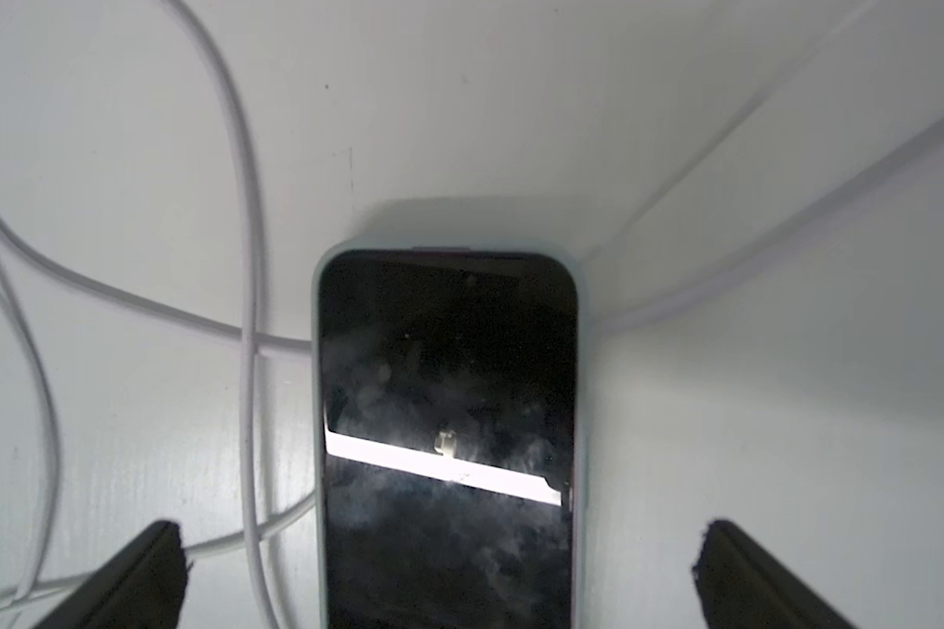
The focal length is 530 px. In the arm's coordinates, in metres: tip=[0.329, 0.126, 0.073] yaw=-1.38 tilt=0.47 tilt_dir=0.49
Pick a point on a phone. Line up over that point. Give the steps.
Phone: pixel (448, 334)
Spot straight below the gripper: (468, 446)
Gap right in the image: about -0.006 m
Gap up in the image: about 0.028 m
Image right, in the arm's axes = (cos(yaw), sin(yaw)) = (cos(-1.38), sin(-1.38)) = (0.190, -0.982)
Image up, in the arm's axes = (-sin(yaw), cos(yaw)) = (0.982, 0.190)
Move = gap right * image right + gap up * image up = -0.006 * (0.190, -0.982) + 0.028 * (0.982, 0.190) = (0.026, 0.011) m
Goal = tip + move = (0.329, 0.126) + (0.026, 0.011) = (0.355, 0.137) m
Length of the move = sqrt(0.026^2 + 0.011^2) = 0.028 m
Already lined up (within 0.02 m)? 0.028 >= 0.02, so no
